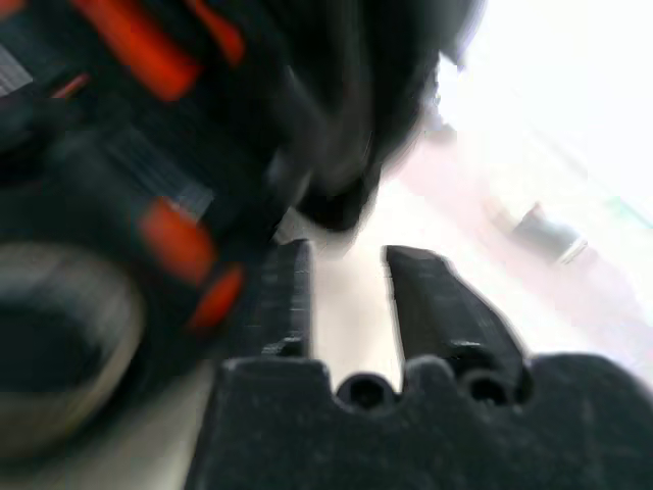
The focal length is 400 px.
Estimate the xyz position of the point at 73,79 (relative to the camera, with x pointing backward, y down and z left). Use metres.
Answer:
(-0.160, -0.066, 0.099)

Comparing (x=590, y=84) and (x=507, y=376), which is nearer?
(x=507, y=376)

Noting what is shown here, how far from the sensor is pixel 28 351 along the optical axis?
0.107 meters

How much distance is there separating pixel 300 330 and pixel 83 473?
85mm

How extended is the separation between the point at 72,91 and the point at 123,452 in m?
0.135

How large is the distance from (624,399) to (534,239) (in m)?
0.369

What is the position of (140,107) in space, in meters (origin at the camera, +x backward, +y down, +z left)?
(-0.166, -0.056, 0.075)

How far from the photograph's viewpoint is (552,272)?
369 millimetres

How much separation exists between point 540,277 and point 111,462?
1.123 feet

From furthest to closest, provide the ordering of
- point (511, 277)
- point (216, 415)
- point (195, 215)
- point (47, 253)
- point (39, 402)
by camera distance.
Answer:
point (511, 277) > point (195, 215) > point (47, 253) > point (39, 402) > point (216, 415)

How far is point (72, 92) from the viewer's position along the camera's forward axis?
6.21 inches

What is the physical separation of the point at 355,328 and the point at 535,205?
0.262m

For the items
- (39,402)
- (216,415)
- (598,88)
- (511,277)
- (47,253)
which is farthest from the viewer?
(598,88)

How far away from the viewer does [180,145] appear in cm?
16.6

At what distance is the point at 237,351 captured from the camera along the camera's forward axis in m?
0.070

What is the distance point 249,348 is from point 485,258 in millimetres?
280

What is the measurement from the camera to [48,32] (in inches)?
6.36

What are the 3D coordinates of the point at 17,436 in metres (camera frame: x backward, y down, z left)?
(-0.098, 0.048, 0.075)

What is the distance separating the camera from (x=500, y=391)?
0.060 metres

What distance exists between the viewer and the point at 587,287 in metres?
0.390

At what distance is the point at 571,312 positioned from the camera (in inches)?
13.11

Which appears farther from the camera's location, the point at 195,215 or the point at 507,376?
the point at 195,215

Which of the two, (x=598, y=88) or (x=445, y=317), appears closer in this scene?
(x=445, y=317)
